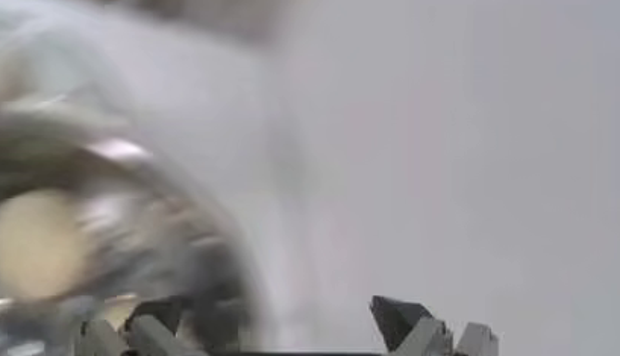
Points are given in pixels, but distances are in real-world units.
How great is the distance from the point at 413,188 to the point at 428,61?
12.4 cm

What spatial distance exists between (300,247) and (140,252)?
0.292m

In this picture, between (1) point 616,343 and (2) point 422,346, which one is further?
(1) point 616,343

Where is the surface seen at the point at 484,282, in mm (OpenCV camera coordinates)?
(130, 79, 389)

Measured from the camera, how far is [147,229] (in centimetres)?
38.0

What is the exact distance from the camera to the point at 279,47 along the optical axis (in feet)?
2.622

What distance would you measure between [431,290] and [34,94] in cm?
48.7

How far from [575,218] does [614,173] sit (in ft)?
0.118

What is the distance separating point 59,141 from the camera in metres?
0.339

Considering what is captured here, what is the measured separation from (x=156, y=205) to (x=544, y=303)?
0.283 metres

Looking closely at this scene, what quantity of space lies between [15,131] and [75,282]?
4.40 inches

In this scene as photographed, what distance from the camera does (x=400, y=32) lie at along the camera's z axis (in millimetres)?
545

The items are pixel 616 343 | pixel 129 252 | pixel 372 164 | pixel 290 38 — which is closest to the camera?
pixel 616 343

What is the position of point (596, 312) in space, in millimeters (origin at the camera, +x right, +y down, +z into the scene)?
(170, 81, 313)

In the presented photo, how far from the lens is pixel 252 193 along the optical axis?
645 mm

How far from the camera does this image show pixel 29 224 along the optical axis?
311 millimetres

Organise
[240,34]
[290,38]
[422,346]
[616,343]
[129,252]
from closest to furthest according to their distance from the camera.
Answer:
[422,346] < [616,343] < [129,252] < [290,38] < [240,34]

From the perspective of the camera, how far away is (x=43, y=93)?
0.568 m

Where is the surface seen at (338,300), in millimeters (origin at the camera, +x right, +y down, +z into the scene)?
(30, 137, 560)

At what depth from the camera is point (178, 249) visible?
1.250 feet

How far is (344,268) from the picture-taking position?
561 mm

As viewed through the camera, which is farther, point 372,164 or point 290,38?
point 290,38
